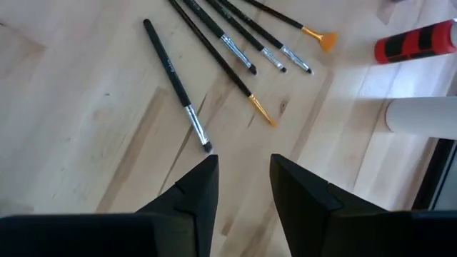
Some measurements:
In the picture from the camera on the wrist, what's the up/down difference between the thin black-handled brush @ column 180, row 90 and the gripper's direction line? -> Up: 1.2 centimeters
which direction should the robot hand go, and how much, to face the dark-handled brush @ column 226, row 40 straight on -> Left: 1.2 centimeters, up: 5.5 centimeters
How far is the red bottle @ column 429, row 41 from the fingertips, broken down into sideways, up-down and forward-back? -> Right: 20.2 centimeters, up: 5.4 centimeters, forward: 16.2 centimeters
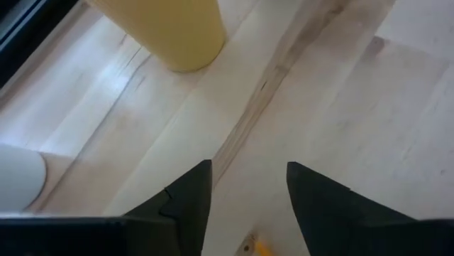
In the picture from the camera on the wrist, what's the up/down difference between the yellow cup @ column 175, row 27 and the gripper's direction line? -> Up: 6.5 centimeters
